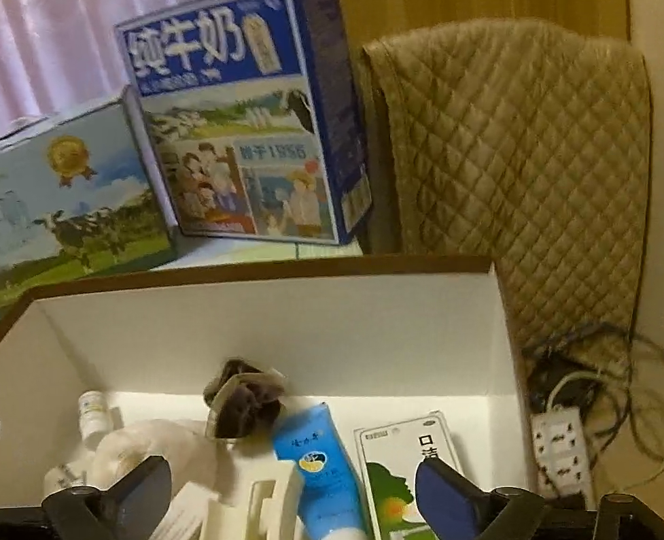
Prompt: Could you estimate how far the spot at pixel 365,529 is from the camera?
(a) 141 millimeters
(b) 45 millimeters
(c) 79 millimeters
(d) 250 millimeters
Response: (d) 250 millimeters

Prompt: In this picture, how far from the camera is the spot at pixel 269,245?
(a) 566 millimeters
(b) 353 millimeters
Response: (a) 566 millimeters

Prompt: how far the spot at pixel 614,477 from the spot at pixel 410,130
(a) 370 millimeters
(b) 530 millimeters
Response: (b) 530 millimeters

